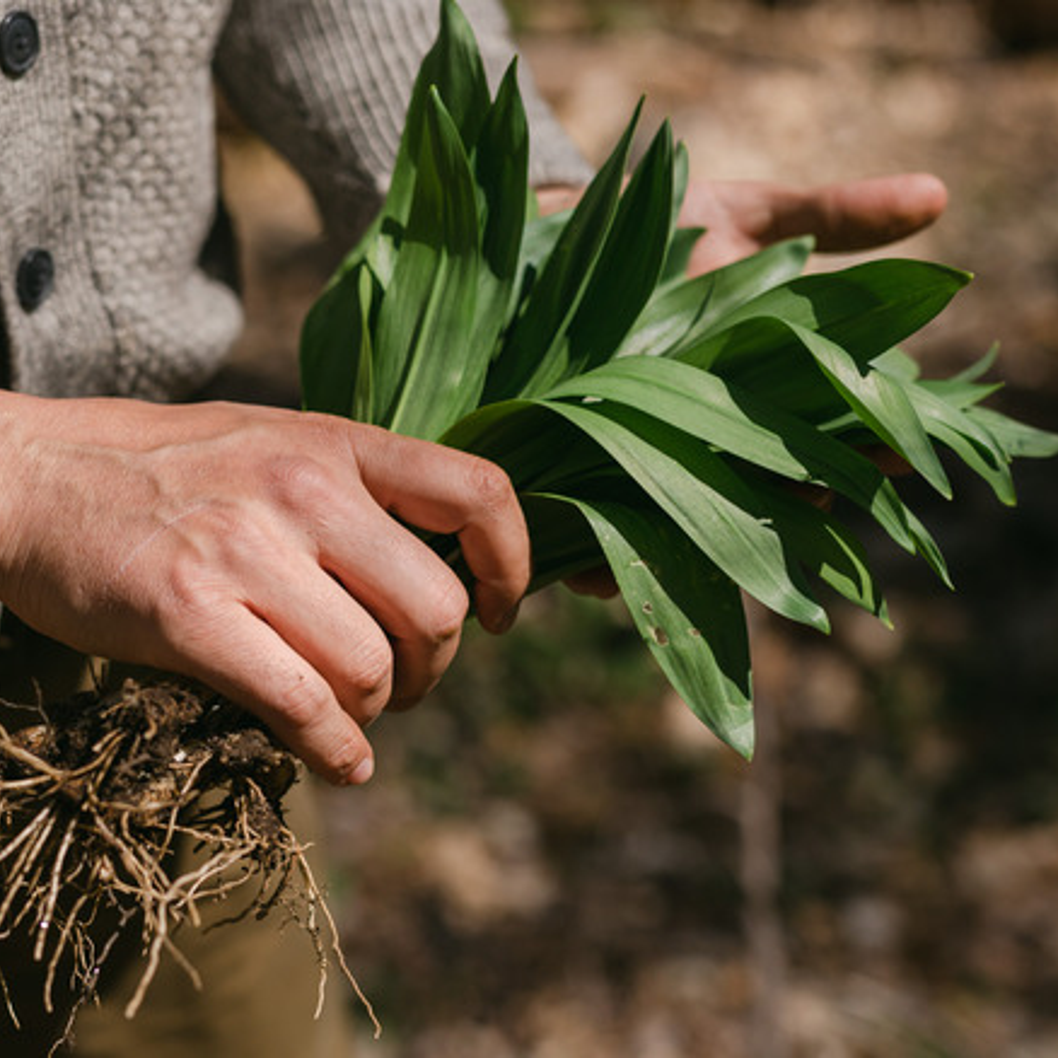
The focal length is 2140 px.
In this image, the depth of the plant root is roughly 540 millimeters.
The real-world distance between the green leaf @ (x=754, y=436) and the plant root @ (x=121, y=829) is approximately 190 millimeters.
